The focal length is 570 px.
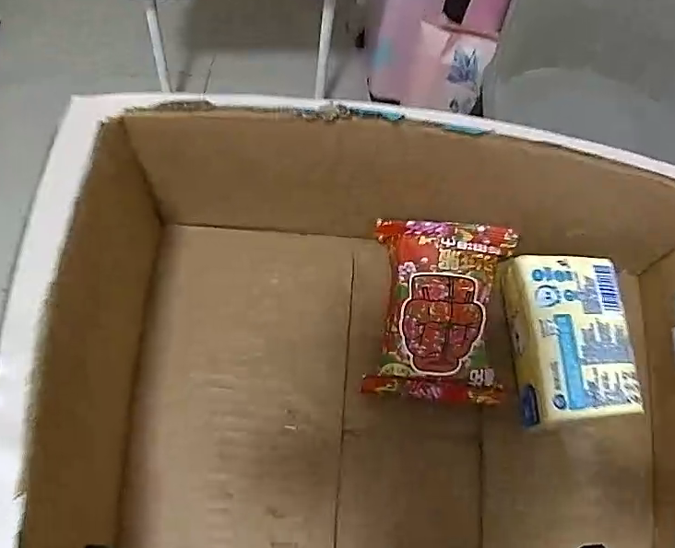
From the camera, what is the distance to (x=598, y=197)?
28.7 cm

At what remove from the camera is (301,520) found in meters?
0.278

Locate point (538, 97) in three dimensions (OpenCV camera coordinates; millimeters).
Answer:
(305, -287, 813)

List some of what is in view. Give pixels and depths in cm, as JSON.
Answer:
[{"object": "red snack pack", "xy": [441, 326], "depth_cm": 30.5}, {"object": "open cardboard box", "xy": [79, 333], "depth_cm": 23.1}, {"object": "pink suitcase", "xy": [429, 29], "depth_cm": 92.7}, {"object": "yellow tissue pack", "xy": [575, 341], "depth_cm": 28.0}, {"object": "grey chair", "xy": [641, 2], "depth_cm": 69.5}]

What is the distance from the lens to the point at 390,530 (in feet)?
0.917

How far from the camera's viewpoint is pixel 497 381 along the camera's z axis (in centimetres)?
31.1

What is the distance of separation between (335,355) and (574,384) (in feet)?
0.437

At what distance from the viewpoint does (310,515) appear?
0.280 meters

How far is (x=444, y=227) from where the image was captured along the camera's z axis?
32.6 cm

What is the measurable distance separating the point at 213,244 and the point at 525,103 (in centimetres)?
63.7

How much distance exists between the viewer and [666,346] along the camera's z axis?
317mm

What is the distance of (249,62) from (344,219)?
1.171m

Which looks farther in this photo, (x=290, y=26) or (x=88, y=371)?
(x=290, y=26)

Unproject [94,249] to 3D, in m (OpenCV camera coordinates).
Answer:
(-0.111, -0.015, 0.243)

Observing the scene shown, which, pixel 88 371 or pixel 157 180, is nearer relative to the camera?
pixel 88 371

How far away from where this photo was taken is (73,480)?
0.712 feet

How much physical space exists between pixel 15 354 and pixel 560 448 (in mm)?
342

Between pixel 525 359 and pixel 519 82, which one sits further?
pixel 519 82
